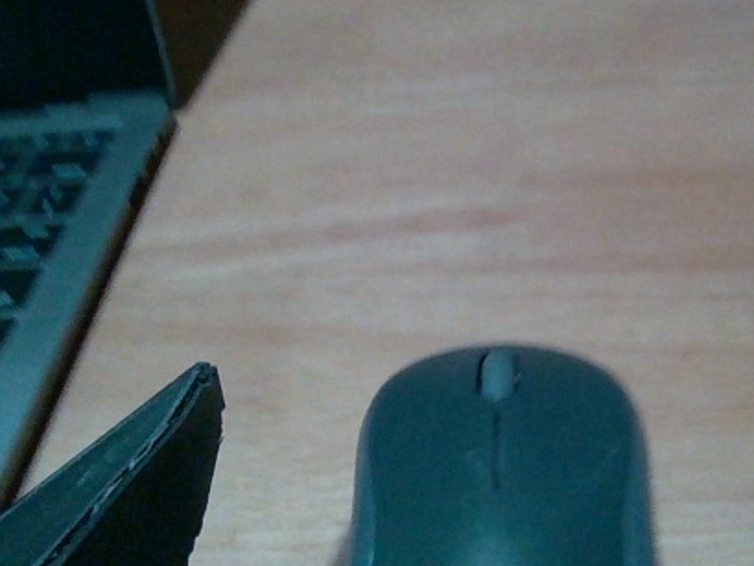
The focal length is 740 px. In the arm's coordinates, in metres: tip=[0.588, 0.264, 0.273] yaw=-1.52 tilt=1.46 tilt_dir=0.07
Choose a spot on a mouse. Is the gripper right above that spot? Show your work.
Mouse: pixel (496, 517)
Going straight down, the gripper lands at: (521, 478)
Gap right in the image ≈ -0.004 m
Gap up in the image ≈ -0.006 m
Image right, in the arm's axes = (cos(yaw), sin(yaw)) = (cos(-1.52), sin(-1.52)) = (0.051, -0.999)
Image up, in the arm's axes = (-sin(yaw), cos(yaw)) = (0.999, 0.051)
Move = gap right × image right + gap up × image up = -0.004 × (0.051, -0.999) + (-0.006) × (0.999, 0.051) = (-0.006, 0.004) m
Target = tip + move = (0.588, 0.264) + (-0.006, 0.004) = (0.582, 0.268) m
Length of the move = √((-0.006)² + 0.004²) = 0.007 m
Lined up (within 0.02 m)? 0.007 < 0.02, so yes
